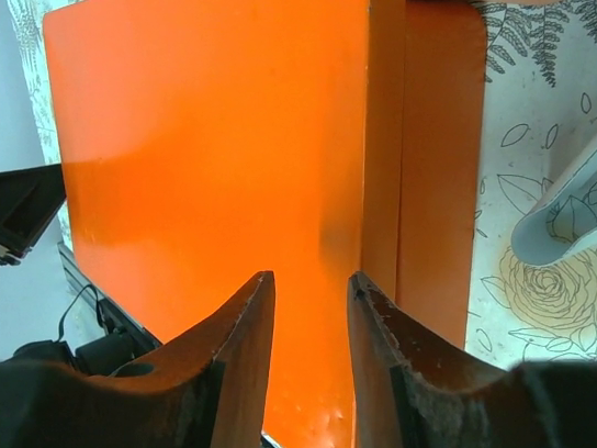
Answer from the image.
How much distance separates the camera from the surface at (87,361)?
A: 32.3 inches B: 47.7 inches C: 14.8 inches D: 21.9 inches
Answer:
D
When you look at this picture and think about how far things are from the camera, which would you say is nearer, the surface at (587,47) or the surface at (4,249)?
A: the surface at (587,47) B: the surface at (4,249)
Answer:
A
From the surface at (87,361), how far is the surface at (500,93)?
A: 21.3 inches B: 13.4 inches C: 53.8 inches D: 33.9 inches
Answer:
A
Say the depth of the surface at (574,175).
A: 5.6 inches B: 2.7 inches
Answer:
A
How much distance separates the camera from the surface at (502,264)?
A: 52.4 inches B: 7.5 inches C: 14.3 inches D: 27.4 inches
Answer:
B
